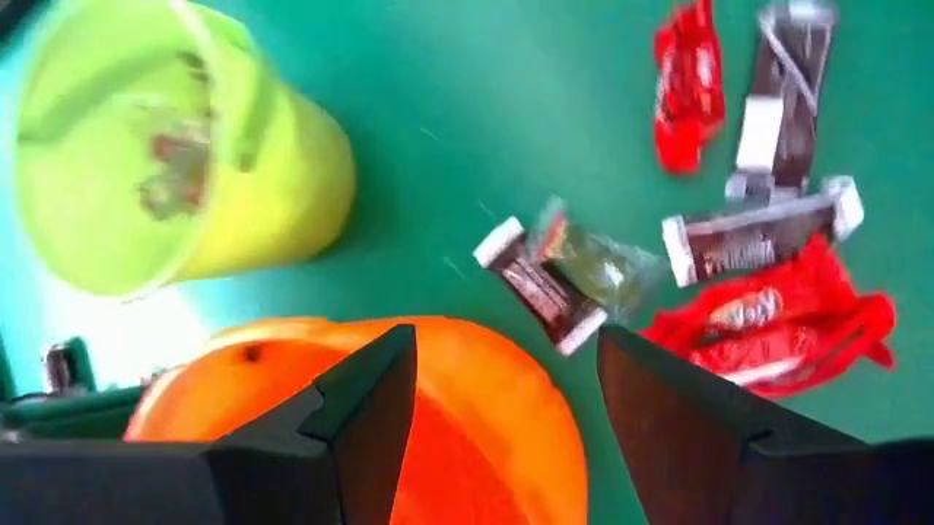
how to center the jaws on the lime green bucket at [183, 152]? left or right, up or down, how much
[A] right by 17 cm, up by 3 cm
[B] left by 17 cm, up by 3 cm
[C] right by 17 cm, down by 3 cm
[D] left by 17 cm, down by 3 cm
B
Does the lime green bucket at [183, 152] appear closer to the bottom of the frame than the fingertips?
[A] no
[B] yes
A
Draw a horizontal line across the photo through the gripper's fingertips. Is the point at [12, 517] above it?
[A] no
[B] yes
A
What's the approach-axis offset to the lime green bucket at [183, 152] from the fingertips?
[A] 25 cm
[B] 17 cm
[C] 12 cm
B
